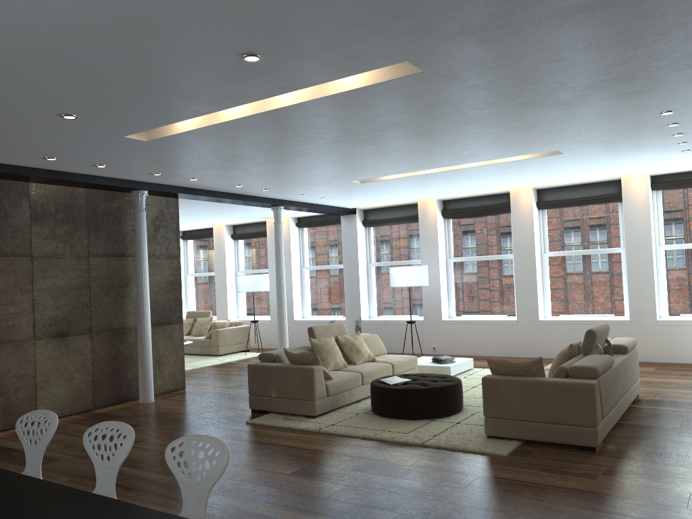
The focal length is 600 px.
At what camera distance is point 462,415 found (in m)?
6.49

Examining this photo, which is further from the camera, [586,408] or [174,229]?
[174,229]

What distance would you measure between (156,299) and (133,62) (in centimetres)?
543

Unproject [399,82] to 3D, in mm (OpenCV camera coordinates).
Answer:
(392, -1307, 4432)

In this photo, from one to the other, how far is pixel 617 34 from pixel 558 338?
741cm

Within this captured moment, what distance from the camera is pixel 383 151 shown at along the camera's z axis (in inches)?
271

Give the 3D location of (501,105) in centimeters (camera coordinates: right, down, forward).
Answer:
(134, -133, 518)

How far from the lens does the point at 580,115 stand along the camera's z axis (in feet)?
18.5

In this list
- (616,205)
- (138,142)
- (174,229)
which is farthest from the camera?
(616,205)

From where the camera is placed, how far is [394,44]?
3.69 m

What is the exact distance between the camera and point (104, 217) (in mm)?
8063

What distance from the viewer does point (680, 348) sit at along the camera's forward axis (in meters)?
9.28

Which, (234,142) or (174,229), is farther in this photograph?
(174,229)

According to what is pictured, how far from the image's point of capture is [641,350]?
31.4 ft

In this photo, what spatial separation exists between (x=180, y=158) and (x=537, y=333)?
688 centimetres

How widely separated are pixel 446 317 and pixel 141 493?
26.0 feet

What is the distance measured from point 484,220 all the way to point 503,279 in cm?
117

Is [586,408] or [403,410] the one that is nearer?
[586,408]

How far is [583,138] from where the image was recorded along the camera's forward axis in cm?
664

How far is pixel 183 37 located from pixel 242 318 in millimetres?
11785

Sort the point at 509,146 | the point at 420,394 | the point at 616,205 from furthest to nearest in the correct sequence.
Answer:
1. the point at 616,205
2. the point at 509,146
3. the point at 420,394

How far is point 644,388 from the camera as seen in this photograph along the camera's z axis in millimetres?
7553

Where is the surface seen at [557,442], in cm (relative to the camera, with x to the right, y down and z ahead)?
(184, 159, 523)
